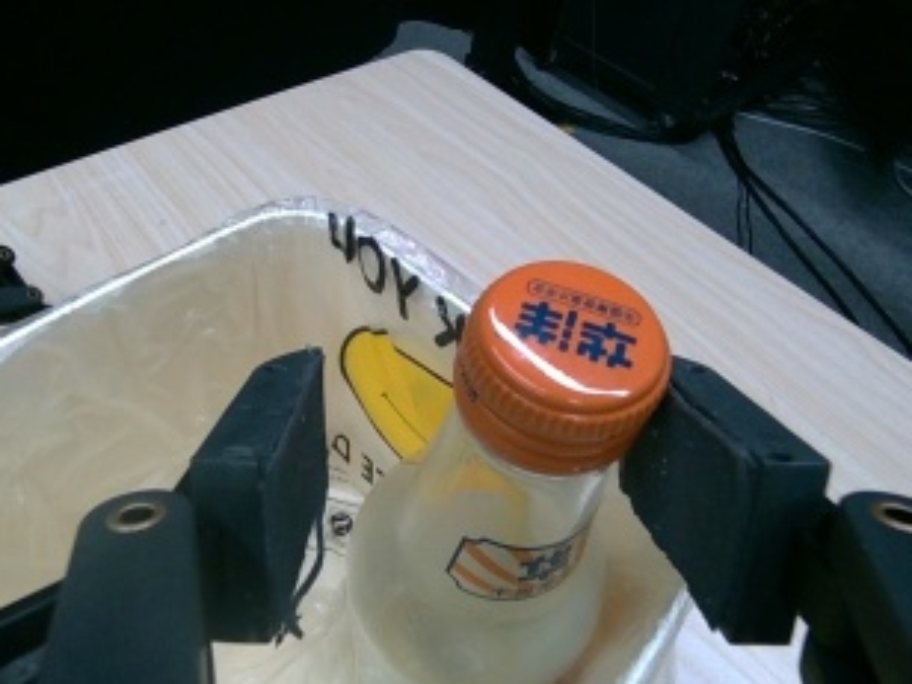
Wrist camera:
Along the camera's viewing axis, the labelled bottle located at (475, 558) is 10 centimeters out.
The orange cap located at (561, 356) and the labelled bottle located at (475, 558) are 4 centimeters apart.
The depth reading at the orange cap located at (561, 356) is 8 centimeters.
